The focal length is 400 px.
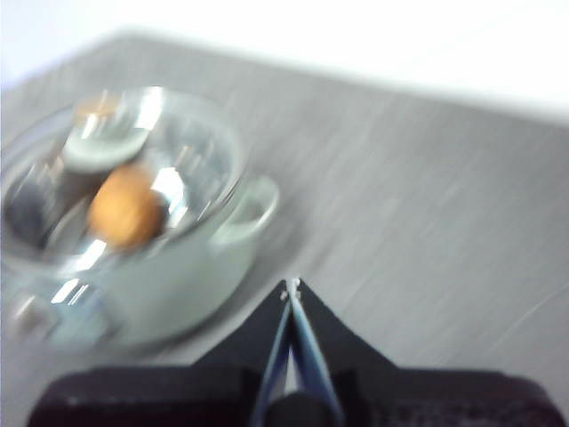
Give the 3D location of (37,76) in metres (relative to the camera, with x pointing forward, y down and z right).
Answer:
(0.812, -0.274, -0.513)

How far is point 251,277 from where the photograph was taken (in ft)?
1.462

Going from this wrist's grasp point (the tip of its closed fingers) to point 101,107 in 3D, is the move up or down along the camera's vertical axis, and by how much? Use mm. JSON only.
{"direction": "up", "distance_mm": 113}

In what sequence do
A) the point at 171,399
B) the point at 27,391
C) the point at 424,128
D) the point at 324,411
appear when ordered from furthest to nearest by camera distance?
1. the point at 424,128
2. the point at 27,391
3. the point at 324,411
4. the point at 171,399

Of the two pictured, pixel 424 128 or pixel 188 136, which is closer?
pixel 188 136

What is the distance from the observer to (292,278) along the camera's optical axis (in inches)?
17.40

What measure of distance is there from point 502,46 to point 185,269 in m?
0.615

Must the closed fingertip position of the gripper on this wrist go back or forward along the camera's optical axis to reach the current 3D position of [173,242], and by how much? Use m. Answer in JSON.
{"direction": "forward", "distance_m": 0.175}

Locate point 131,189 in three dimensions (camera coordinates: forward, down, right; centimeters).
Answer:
(39.0, -2.3, -15.6)

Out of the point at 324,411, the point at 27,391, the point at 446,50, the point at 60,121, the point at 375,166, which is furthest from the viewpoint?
the point at 446,50

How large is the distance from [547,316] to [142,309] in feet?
1.254

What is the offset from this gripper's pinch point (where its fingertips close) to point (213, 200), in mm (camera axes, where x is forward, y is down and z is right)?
(205, -36, -66)

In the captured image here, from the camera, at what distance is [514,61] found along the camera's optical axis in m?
0.652

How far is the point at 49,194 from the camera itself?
42.1cm

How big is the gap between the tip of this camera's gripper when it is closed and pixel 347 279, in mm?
315

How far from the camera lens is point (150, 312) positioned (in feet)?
1.103

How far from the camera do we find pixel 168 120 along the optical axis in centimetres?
43.5

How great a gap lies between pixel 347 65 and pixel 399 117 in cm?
19.8

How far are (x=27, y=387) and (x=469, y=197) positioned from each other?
1.741ft

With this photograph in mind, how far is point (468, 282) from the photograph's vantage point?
430 mm

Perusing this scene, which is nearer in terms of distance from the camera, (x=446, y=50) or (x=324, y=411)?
(x=324, y=411)

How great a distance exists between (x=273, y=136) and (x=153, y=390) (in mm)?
607

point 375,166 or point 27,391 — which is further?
point 375,166

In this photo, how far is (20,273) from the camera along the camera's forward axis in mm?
297

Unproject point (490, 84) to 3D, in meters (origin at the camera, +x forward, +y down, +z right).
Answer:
(0.693, -0.221, 0.342)

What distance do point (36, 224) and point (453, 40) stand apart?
2.176ft

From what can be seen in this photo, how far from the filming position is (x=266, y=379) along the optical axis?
0.262 feet
